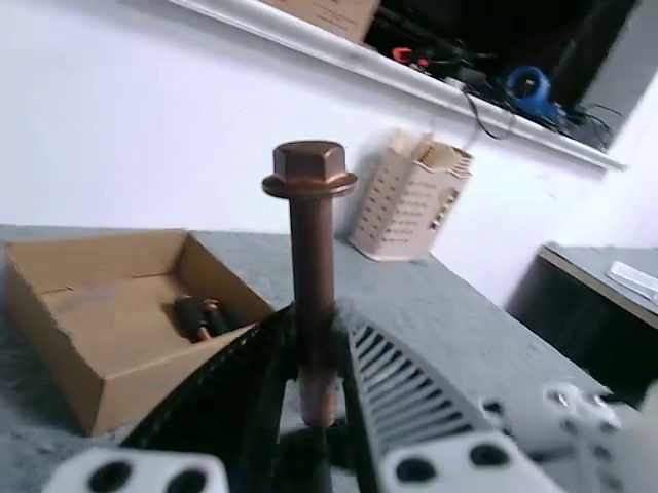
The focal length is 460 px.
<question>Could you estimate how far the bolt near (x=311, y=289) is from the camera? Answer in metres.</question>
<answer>Approximately 0.117 metres.</answer>
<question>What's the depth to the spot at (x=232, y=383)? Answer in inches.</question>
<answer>The spot at (x=232, y=383) sits about 3.9 inches away.</answer>
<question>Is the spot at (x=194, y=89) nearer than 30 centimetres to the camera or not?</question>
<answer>No.</answer>
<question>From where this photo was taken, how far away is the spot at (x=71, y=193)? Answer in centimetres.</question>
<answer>It's about 48.2 centimetres away.</answer>
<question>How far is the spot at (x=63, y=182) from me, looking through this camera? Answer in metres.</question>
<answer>About 0.472 metres from the camera.</answer>
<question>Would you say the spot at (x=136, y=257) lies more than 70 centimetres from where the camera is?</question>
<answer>No.</answer>
